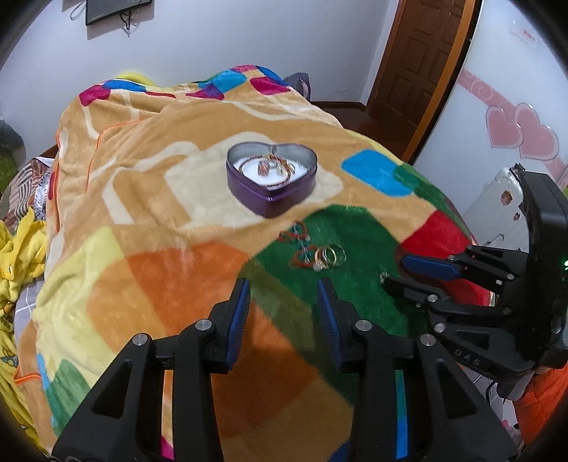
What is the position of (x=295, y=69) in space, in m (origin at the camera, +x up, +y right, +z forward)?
(1.220, 0.086, 1.353)

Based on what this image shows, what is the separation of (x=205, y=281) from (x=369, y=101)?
2.319m

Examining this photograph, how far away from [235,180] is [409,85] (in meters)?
1.986

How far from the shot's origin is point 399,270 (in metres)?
0.184

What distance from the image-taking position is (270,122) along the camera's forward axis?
0.318 meters

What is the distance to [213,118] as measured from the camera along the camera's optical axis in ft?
0.949

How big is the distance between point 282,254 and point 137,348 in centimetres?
13.9

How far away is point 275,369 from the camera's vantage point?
0.112 metres

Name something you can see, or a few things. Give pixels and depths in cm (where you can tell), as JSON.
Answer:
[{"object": "purple heart-shaped tin", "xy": [272, 178], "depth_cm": 22.0}, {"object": "brown door", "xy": [422, 64]}, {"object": "colourful blanket", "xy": [160, 199], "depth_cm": 20.5}]

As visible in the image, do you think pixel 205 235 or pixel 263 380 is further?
pixel 205 235

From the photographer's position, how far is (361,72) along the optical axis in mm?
1606

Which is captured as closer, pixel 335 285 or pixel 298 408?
pixel 298 408

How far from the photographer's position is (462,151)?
786 millimetres

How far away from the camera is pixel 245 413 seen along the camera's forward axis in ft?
0.288

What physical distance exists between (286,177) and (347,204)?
7.0 centimetres

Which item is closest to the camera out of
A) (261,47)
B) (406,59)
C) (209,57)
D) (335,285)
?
(335,285)

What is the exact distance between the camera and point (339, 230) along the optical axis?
205 millimetres

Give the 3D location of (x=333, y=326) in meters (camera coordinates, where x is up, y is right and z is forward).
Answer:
(-0.038, 0.019, 0.077)
